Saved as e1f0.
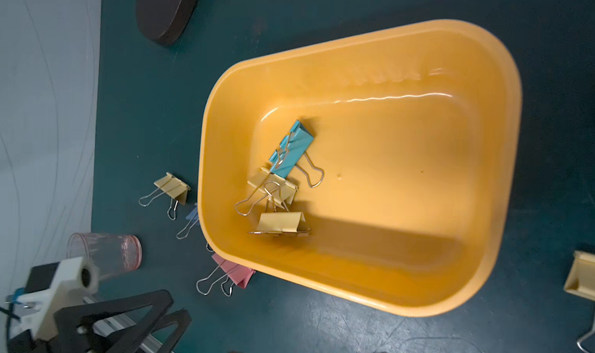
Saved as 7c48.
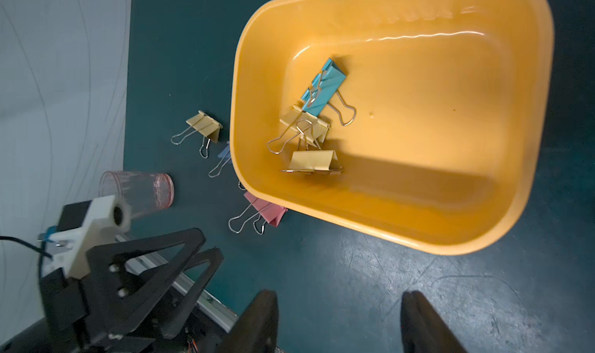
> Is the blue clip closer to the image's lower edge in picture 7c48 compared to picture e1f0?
no
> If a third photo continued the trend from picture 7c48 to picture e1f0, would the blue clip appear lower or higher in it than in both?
lower
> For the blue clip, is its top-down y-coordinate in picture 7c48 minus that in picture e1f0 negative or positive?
negative
